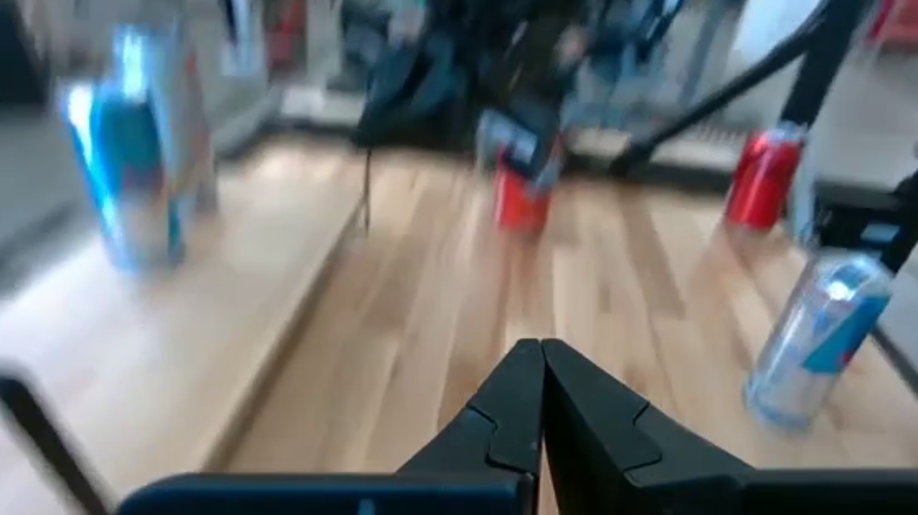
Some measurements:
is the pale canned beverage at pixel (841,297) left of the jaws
no
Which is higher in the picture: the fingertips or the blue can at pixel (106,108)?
the blue can at pixel (106,108)
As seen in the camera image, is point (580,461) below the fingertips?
yes
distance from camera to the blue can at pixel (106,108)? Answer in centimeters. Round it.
around 34 centimetres
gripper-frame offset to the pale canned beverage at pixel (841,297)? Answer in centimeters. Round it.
right: 21 centimetres / down: 8 centimetres / forward: 22 centimetres
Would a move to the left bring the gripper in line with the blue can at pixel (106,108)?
yes
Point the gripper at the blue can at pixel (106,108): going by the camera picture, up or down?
up
